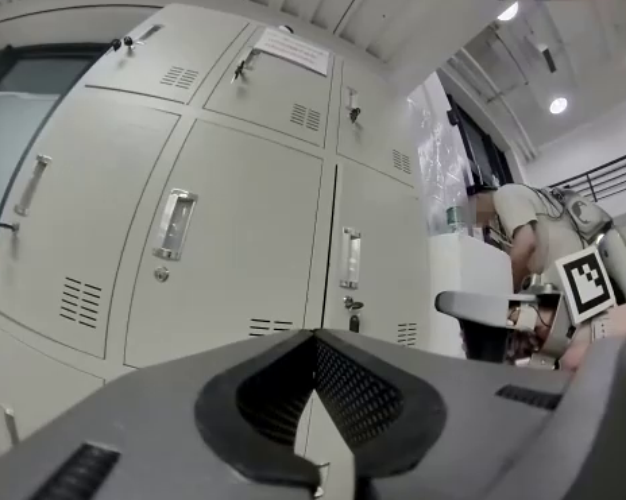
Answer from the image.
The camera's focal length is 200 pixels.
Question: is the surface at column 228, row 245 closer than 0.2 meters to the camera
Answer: No

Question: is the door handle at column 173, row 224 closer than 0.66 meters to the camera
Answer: Yes

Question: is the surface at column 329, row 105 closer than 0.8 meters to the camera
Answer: Yes

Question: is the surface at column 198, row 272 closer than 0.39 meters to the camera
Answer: Yes

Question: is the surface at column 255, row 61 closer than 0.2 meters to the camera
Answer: No

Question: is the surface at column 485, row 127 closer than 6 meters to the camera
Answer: Yes

